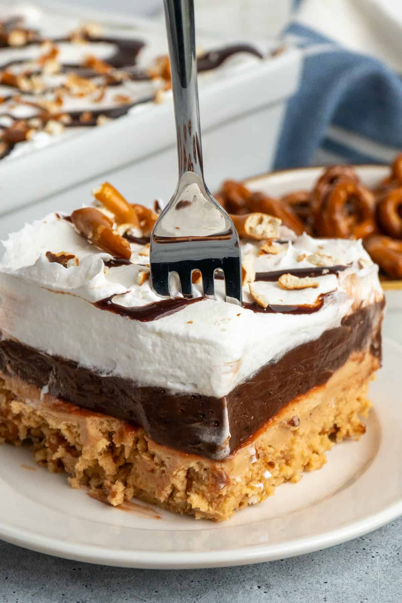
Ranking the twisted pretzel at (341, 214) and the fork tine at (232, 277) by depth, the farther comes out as the twisted pretzel.
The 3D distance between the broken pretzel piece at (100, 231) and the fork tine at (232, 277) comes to 4.4 cm.
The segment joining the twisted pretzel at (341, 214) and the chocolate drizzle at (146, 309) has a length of 17.9 cm.
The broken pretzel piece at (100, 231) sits 34.4 cm from the camera.
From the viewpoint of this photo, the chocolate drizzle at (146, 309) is 31.7 cm away.
